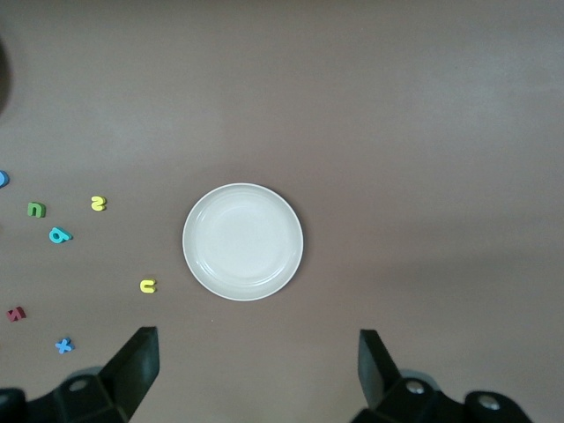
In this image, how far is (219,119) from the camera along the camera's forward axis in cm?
55.6

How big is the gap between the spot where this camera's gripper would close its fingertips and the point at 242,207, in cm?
41.7

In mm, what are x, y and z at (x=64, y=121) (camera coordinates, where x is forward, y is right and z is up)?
(564, -366, 153)

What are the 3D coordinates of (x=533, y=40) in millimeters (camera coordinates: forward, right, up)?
(525, 387, 267)

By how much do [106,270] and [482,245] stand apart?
65.5cm

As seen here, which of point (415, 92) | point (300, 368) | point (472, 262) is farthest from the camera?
point (300, 368)

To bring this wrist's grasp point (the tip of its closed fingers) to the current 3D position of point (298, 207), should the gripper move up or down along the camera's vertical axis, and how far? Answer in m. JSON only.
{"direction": "up", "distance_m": 0.069}

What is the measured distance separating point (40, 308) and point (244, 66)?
1.847 ft

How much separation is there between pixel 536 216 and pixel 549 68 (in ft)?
0.771

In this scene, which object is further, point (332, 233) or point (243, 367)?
point (243, 367)

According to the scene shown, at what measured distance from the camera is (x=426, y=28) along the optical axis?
1.730 feet

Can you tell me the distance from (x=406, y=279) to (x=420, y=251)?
55 millimetres

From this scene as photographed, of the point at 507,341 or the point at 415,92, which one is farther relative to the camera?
the point at 507,341

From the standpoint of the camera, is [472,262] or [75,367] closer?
[472,262]

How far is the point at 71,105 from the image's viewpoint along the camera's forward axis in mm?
560

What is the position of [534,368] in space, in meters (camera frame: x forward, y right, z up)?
(0.603, 0.446, -0.278)

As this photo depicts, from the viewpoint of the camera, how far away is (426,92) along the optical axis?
1.775 feet

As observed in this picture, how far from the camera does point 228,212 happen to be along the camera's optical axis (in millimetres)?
573

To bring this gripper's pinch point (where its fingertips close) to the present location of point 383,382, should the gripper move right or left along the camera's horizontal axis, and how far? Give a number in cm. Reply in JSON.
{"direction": "right", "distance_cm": 4.4}

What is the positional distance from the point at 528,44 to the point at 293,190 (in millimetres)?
430

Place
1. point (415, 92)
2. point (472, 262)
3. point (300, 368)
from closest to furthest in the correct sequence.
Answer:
point (415, 92) → point (472, 262) → point (300, 368)

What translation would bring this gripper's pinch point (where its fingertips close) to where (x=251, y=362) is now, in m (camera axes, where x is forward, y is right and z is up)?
(0.456, -0.049, -0.213)

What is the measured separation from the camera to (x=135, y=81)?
55.1 cm

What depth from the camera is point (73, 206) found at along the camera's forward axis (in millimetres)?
585

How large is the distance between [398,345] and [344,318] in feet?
0.361

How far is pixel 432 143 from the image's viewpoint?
1.811 feet

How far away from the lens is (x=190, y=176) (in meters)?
0.572
